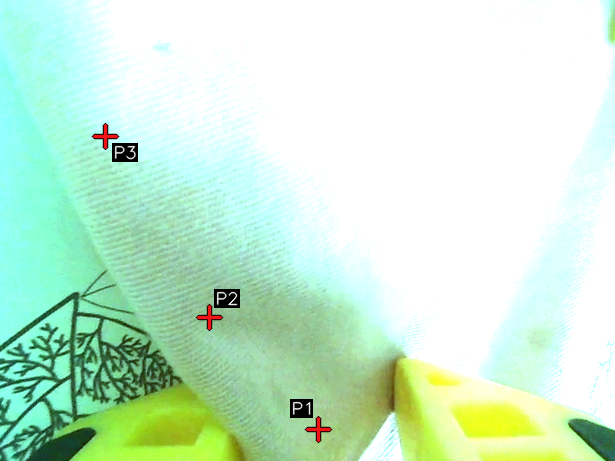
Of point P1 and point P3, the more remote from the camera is point P1.
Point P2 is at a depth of 8 centimetres.
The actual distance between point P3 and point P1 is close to 7 centimetres.
